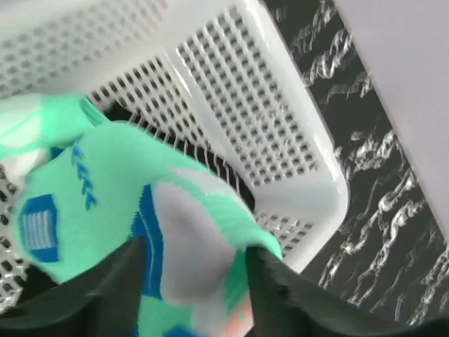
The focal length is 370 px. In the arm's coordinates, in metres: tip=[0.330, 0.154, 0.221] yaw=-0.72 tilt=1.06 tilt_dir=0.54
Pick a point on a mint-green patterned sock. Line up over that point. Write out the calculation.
Mint-green patterned sock: pixel (94, 197)
Spot straight below the gripper: (195, 248)
Error right in the picture ≈ -0.025 m
Error up in the picture ≈ 0.026 m
Picture right, in the arm's axes = (cos(yaw), sin(yaw)) = (cos(-0.72), sin(-0.72)) = (0.752, -0.659)
Picture up, in the arm's axes = (-sin(yaw), cos(yaw)) = (0.659, 0.752)
Move = error right · picture right + error up · picture up = -0.025 · (0.752, -0.659) + 0.026 · (0.659, 0.752) = (-0.002, 0.036) m
Target = tip + move = (0.330, 0.154) + (-0.002, 0.036) = (0.328, 0.190) m
Length of the move = √((-0.002)² + 0.036²) = 0.036 m
Lined up already (within 0.02 m)? 0.036 ≥ 0.02, so no
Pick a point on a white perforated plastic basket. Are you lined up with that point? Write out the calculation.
White perforated plastic basket: pixel (312, 150)
Spot straight below the gripper: (195, 248)
Error right in the picture ≈ 0.182 m
Error up in the picture ≈ 0.090 m
Picture right, in the arm's axes = (cos(yaw), sin(yaw)) = (cos(-0.72), sin(-0.72)) = (0.752, -0.659)
Picture up, in the arm's axes = (-sin(yaw), cos(yaw)) = (0.659, 0.752)
Move = error right · picture right + error up · picture up = 0.182 · (0.752, -0.659) + 0.090 · (0.659, 0.752) = (0.196, -0.052) m
Target = tip + move = (0.330, 0.154) + (0.196, -0.052) = (0.526, 0.102) m
Length of the move = √(0.196² + (-0.052)²) = 0.203 m
Lined up (within 0.02 m)? 0.203 ≥ 0.02, so no
